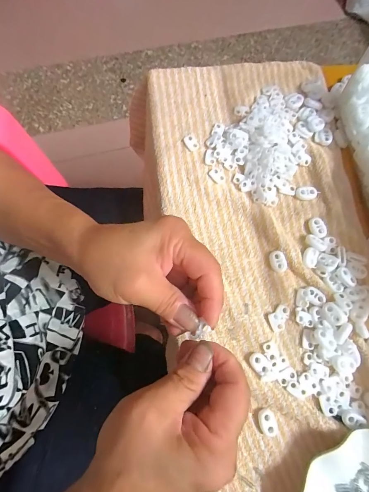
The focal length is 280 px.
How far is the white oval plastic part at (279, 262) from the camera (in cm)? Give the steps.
Edges: (278, 250), (278, 272)
Real size ≈ 2.2 cm
Size in pixels = 272 - 250 = 22 px
Depth = focal length · real size / size in pixels = 280 · 2.2 / 22 = 28.0 cm
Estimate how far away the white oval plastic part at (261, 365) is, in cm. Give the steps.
Edges: (251, 354), (267, 371)
Real size ≈ 2.2 cm
Size in pixels = √((267 - 251)² + (371 - 354)²) = 23 px
Depth = focal length · real size / size in pixels = 280 · 2.2 / 23 = 26.8 cm
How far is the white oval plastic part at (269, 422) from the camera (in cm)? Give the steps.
Edges: (264, 408), (271, 437)
Real size ≈ 2.7 cm
Size in pixels = √((271 - 264)² + (437 - 408)²) = 30 px
Depth = focal length · real size / size in pixels = 280 · 2.7 / 30 = 25.2 cm
